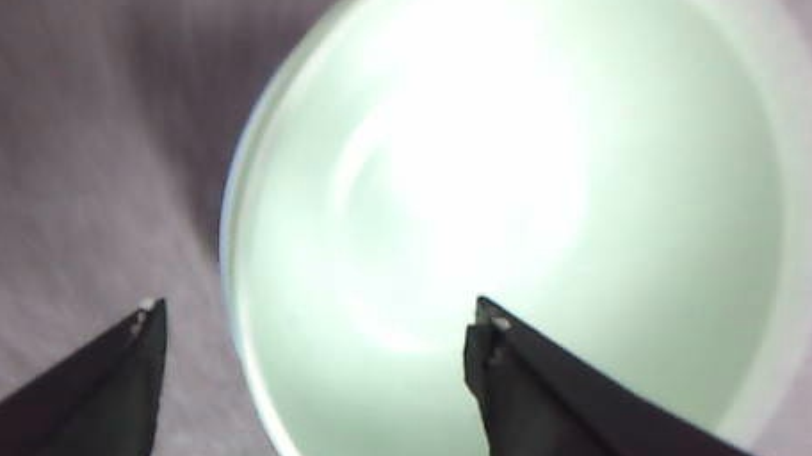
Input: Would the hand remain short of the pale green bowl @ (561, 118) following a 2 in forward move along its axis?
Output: yes
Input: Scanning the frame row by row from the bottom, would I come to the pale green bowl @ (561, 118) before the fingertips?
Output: No.
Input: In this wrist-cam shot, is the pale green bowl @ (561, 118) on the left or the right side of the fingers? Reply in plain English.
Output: In the photo, the pale green bowl @ (561, 118) is found to the right of the gripper.
